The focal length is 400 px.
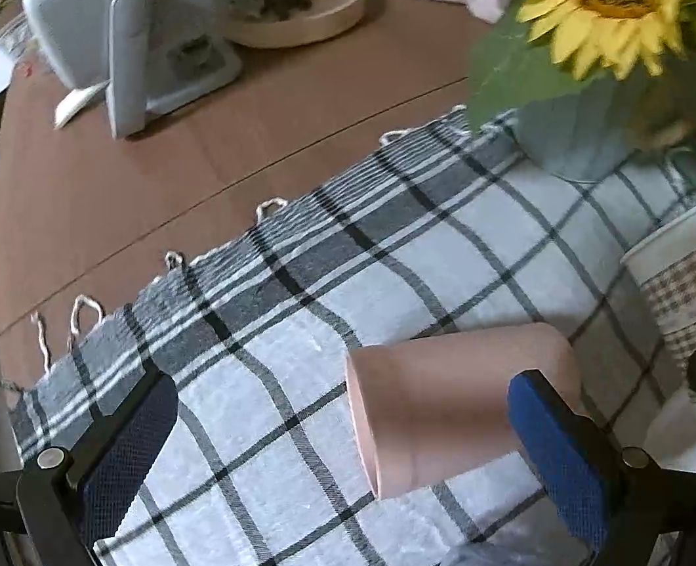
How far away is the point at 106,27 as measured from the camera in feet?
0.711

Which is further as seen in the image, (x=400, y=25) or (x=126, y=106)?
(x=400, y=25)

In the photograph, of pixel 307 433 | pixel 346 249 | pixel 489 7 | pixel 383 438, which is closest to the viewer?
pixel 383 438

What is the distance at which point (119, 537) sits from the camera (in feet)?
0.611

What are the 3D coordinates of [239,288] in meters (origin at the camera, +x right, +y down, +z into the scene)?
(-0.069, 0.004, 0.250)

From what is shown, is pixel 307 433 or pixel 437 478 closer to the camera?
pixel 437 478

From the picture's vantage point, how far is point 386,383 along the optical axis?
0.514 feet

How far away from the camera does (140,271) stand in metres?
0.266

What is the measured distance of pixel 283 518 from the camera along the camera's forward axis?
0.195 m

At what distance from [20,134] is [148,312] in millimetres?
355

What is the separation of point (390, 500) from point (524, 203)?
216 millimetres

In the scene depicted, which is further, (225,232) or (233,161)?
(233,161)

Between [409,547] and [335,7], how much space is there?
461 millimetres

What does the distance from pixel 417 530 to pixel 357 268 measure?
6.39 inches

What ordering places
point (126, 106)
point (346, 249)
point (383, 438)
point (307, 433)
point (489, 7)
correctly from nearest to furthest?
point (383, 438) < point (307, 433) < point (346, 249) < point (126, 106) < point (489, 7)

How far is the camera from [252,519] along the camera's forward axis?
19.5 cm

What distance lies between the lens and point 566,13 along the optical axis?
11.8 cm

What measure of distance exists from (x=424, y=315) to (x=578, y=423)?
16.1 centimetres

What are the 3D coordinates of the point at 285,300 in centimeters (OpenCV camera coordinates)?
(-3.8, 1.1, 24.6)

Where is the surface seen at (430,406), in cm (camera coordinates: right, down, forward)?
(3.3, 4.9, 15.3)

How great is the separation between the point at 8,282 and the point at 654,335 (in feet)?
1.722

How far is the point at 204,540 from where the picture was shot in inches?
7.43

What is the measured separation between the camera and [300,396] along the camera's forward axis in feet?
0.731
